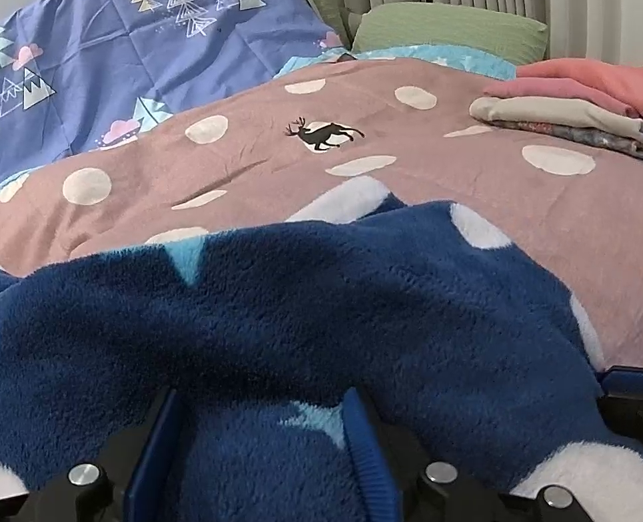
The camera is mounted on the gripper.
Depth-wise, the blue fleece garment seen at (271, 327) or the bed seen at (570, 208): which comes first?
the blue fleece garment
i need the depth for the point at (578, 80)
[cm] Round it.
around 36 cm
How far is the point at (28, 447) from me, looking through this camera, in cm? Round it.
around 9 cm
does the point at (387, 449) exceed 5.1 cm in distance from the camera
yes
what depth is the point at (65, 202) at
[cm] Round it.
around 46 cm
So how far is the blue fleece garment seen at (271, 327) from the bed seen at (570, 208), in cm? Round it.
around 24 cm
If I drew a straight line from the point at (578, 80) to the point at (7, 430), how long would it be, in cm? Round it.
around 54 cm
